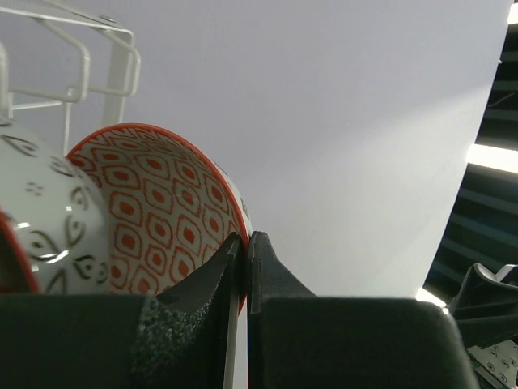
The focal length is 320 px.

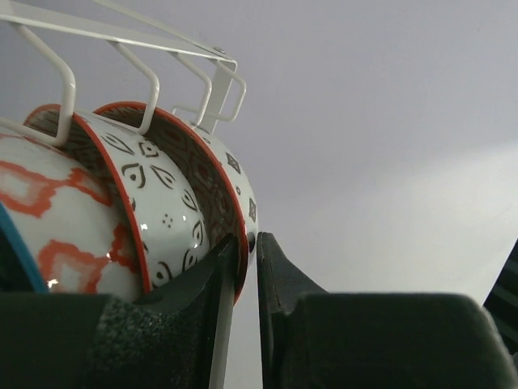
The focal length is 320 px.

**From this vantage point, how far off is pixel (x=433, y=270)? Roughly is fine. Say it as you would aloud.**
six hundred thirty-four millimetres

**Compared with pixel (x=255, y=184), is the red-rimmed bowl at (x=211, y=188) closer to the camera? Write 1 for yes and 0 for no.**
1

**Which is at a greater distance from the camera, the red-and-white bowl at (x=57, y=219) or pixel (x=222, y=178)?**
pixel (x=222, y=178)

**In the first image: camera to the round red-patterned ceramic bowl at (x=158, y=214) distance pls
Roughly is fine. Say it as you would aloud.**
one hundred eighty millimetres

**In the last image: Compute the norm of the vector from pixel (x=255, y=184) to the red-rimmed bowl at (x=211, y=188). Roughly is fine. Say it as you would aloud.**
three hundred fifty-six millimetres

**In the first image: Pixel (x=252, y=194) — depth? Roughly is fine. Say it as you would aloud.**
five hundred twenty millimetres

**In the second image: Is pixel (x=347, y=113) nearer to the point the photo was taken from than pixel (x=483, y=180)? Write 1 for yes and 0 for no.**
1

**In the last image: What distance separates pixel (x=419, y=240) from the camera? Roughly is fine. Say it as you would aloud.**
six hundred one millimetres

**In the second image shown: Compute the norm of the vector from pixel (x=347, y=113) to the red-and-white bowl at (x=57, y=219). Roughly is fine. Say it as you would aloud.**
four hundred seventy-five millimetres

